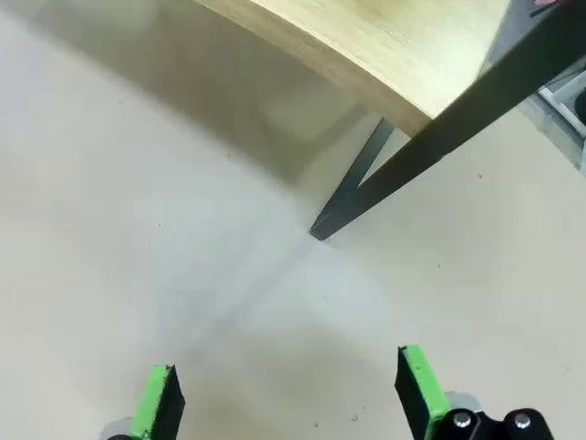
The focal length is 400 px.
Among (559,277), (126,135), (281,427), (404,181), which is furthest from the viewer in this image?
(559,277)

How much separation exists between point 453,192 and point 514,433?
0.228m

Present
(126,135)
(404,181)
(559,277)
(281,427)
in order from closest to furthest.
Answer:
1. (404,181)
2. (281,427)
3. (126,135)
4. (559,277)

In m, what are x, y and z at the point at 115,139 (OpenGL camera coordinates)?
(-0.122, 0.057, -0.254)

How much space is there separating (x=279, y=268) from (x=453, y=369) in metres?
0.146

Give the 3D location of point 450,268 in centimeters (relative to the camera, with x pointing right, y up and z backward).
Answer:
(11.4, -3.4, -27.3)

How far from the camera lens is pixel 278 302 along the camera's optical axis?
249mm

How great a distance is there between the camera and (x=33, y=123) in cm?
24.6

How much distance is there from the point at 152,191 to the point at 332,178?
4.78 inches

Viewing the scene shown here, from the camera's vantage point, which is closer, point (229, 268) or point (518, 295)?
point (229, 268)

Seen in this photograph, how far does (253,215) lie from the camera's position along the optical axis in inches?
10.16

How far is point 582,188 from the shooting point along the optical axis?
1.034 ft

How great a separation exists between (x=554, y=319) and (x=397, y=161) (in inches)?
9.97

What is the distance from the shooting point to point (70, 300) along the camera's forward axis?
22.6 centimetres

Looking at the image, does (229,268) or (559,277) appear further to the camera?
(559,277)

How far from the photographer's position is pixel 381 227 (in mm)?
270

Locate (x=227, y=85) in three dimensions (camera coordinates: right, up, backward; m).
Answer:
(-0.046, 0.097, -0.275)

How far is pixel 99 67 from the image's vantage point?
263 mm

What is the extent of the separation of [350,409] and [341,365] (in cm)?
3.1

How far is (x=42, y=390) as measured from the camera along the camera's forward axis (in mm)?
209

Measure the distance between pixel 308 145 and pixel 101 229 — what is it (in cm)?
15.1

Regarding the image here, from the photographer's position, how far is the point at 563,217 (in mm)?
303

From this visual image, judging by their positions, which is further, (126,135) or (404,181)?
(126,135)
